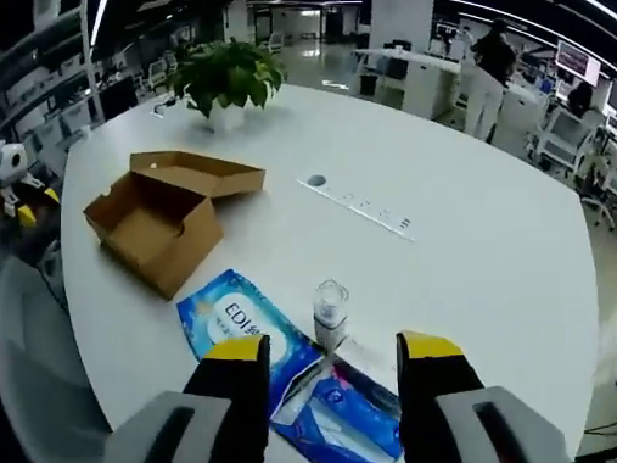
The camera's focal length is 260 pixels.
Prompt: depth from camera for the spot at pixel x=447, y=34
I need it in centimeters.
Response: Relative to the camera, the spot at pixel x=447, y=34 sits at a depth of 360.9 centimeters.

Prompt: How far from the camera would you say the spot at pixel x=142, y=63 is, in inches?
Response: Measured from the camera, the spot at pixel x=142, y=63 is 156.6 inches away.

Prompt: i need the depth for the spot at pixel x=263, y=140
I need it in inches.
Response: The distance from the camera to the spot at pixel x=263, y=140 is 28.1 inches.

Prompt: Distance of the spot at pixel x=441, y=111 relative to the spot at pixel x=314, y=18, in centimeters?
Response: As the crow flies, the spot at pixel x=314, y=18 to the spot at pixel x=441, y=111 is 408.3 centimeters.

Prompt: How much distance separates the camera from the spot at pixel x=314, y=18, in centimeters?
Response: Measured from the camera, the spot at pixel x=314, y=18 is 438.9 centimeters away.

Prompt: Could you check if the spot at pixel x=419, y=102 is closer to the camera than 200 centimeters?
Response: no

